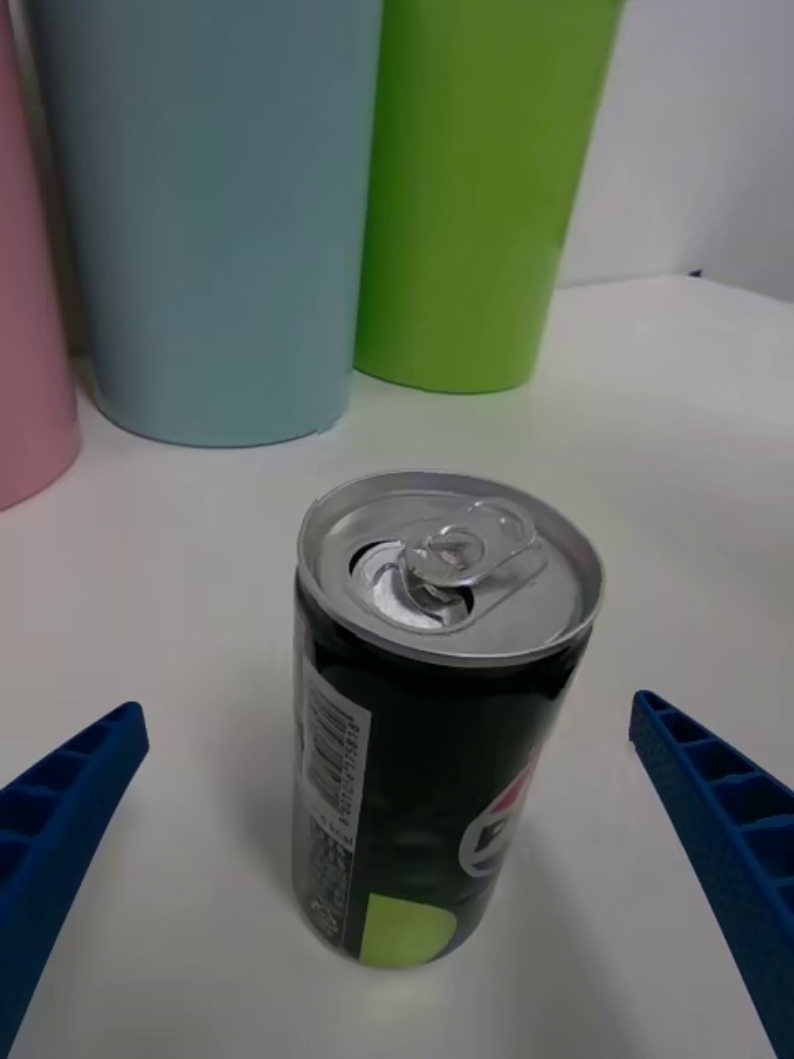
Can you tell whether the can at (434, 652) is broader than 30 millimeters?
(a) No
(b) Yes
b

